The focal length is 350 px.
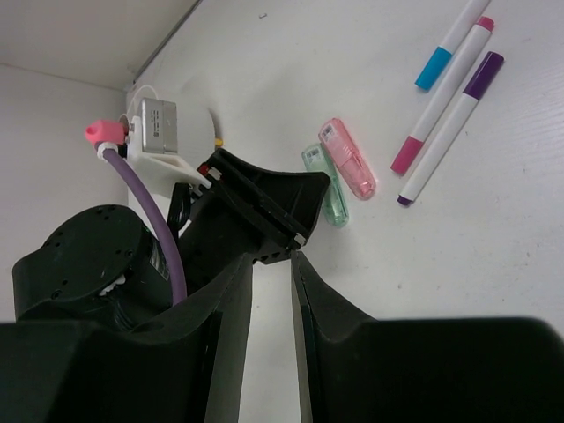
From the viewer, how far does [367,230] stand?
1.030 ft

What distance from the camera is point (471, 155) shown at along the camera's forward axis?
0.250 metres

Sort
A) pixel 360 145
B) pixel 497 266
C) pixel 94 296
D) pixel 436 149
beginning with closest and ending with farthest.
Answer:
pixel 94 296 < pixel 497 266 < pixel 436 149 < pixel 360 145

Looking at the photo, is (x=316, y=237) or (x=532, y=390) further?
(x=316, y=237)

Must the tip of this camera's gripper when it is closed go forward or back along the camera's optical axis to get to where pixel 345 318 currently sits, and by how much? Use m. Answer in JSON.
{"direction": "back", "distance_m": 0.072}

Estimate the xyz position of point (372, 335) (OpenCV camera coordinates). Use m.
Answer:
(0.009, 0.012, 0.035)

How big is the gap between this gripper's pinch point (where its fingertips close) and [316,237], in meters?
0.214

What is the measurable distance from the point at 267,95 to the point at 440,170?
23.9 centimetres

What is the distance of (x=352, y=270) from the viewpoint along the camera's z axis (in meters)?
0.325

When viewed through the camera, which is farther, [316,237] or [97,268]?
[316,237]

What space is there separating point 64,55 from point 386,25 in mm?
699

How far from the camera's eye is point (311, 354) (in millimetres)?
69

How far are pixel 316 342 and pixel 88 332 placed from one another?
3.8 cm

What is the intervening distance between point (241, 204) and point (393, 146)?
14.1 centimetres

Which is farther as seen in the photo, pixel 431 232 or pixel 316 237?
pixel 316 237

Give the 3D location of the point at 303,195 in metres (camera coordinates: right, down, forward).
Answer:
(0.017, -0.016, 0.303)

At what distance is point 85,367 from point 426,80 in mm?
293

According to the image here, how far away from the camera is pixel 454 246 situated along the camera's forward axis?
0.257 metres

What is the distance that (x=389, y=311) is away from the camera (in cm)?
29.5

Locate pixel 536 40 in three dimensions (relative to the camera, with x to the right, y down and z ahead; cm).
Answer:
(16.3, -11.2, 22.2)

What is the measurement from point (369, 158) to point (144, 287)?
220mm

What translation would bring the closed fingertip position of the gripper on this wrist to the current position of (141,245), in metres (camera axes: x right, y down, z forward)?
(-0.065, -0.004, 0.023)

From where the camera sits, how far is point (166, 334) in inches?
2.55

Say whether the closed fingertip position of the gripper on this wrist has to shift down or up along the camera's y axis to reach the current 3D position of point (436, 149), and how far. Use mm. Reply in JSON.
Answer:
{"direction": "up", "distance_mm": 68}

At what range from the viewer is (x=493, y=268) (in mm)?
237

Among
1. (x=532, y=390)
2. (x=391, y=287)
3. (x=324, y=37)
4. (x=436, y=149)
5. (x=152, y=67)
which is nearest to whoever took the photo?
(x=532, y=390)

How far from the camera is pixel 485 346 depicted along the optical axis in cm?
3.2
